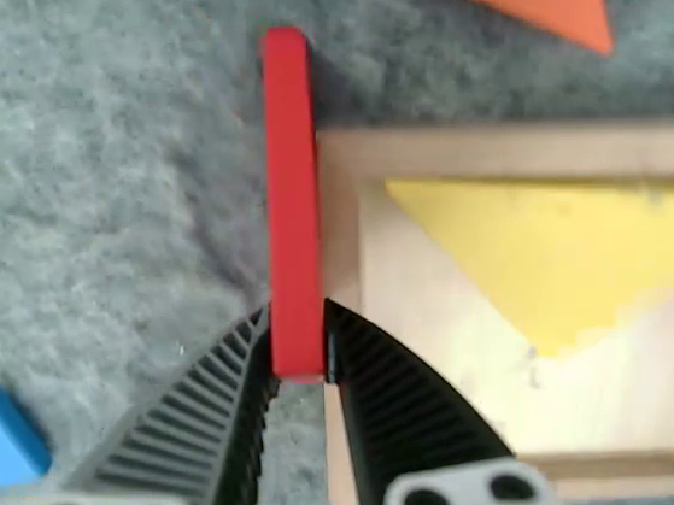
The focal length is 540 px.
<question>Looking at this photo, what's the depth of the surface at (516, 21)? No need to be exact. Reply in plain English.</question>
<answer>Close to 5 inches.</answer>
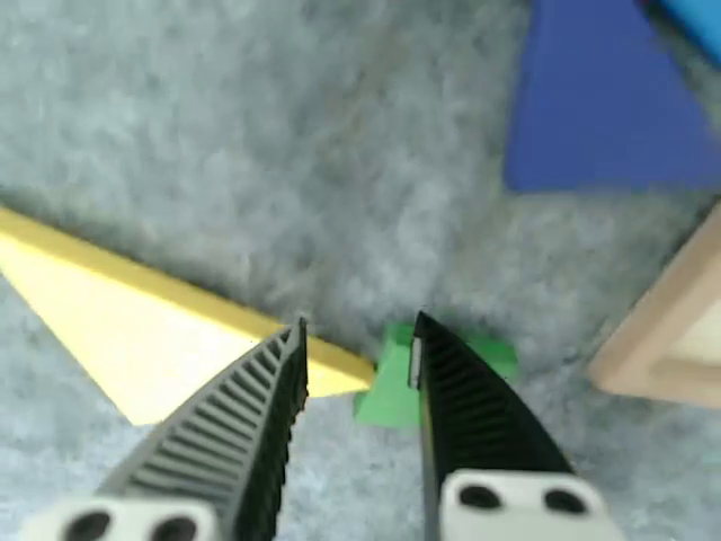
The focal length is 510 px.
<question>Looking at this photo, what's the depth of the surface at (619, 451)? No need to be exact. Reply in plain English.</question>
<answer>Close to 7 inches.</answer>
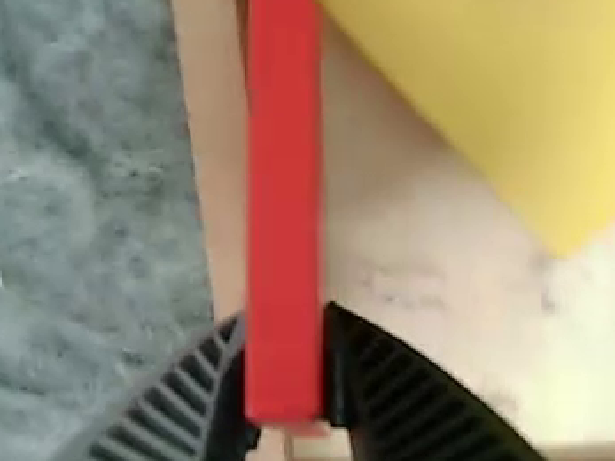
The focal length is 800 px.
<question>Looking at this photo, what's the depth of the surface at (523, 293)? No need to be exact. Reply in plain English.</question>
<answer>Close to 6 inches.</answer>
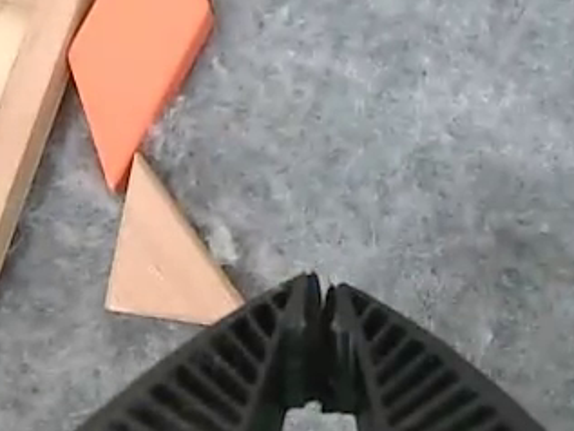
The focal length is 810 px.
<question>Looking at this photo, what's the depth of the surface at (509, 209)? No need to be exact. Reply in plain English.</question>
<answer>Close to 7 inches.</answer>
